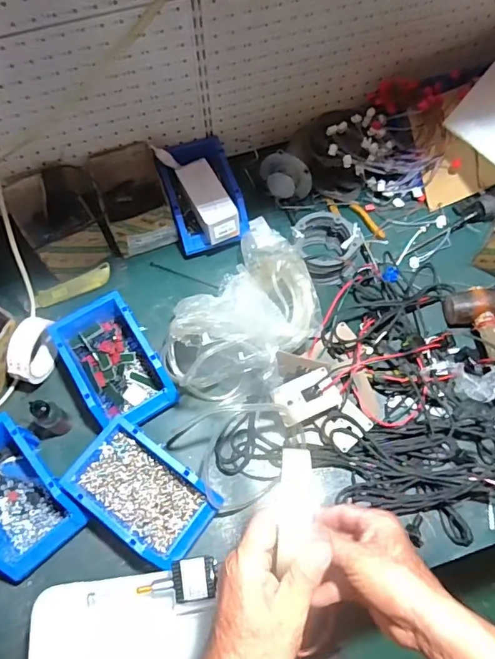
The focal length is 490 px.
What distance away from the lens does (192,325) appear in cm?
64.5

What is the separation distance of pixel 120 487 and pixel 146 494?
3.6cm

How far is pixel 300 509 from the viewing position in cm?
40.5

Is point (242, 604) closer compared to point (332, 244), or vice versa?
point (242, 604)

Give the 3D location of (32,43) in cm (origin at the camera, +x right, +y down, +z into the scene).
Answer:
(-27.0, -35.9, 61.6)

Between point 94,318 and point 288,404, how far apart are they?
319 mm

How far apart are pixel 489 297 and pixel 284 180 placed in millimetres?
373

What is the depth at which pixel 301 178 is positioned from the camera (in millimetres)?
834

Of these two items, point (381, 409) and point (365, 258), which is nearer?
point (381, 409)

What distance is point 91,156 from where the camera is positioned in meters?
0.806

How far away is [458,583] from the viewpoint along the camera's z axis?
1.223 metres

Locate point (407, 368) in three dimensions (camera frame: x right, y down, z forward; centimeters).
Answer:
(23.0, 5.6, 70.6)

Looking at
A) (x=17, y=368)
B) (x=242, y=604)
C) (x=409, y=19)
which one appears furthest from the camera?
(x=409, y=19)

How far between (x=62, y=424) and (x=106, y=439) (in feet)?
0.240

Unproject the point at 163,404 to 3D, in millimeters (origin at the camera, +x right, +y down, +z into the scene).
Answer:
(-122, 108, 713)

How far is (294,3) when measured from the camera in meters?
0.678

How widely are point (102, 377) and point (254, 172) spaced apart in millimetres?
440

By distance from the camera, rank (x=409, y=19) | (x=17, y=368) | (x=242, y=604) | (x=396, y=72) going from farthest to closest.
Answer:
(x=396, y=72), (x=409, y=19), (x=17, y=368), (x=242, y=604)

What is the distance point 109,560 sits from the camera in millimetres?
670

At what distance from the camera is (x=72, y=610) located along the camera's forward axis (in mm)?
534

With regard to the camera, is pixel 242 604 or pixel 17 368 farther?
pixel 17 368

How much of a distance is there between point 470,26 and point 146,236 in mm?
633

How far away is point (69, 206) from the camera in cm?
82.7
